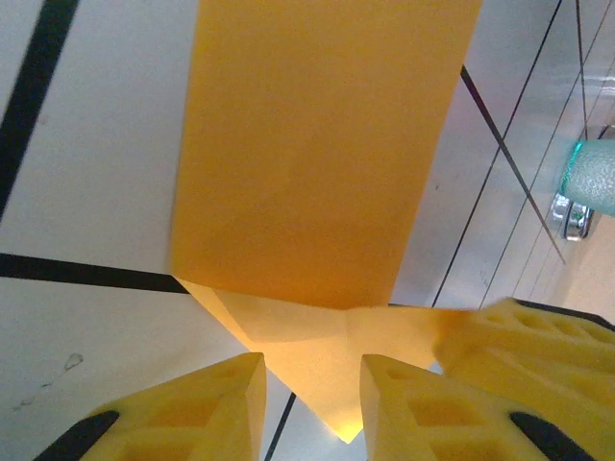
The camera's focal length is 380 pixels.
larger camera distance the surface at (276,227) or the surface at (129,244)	surface at (276,227)
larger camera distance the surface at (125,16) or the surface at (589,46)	surface at (589,46)
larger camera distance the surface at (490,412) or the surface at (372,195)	surface at (372,195)
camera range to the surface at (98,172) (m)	0.066
